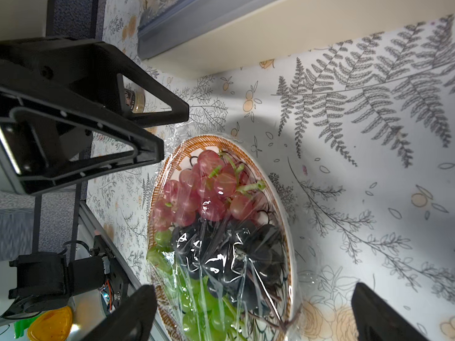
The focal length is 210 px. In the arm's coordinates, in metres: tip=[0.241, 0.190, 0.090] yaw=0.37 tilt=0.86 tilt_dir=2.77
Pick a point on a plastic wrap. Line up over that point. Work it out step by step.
Plastic wrap: pixel (223, 262)
Where the gripper would land: (293, 271)
Error right in the picture ~ -0.054 m
Error up in the picture ~ -0.005 m, after correcting for the viewing angle (in raw pixels, the point is above the landing spot)
Picture right, in the arm's axes = (cos(yaw), sin(yaw)) = (cos(0.37), sin(0.37)) = (0.932, 0.362)
Picture up, in the arm's axes = (-sin(yaw), cos(yaw)) = (-0.362, 0.932)
Move = error right * picture right + error up * picture up = -0.054 * (0.932, 0.362) + (-0.005) * (-0.362, 0.932) = (-0.049, -0.024) m
Target = tip + move = (0.241, 0.190) + (-0.049, -0.024) = (0.192, 0.166) m
Distance to move = sqrt((-0.049)**2 + (-0.024)**2) = 0.055 m
Lined up before the move (within 0.02 m)? 0.055 >= 0.02, so no
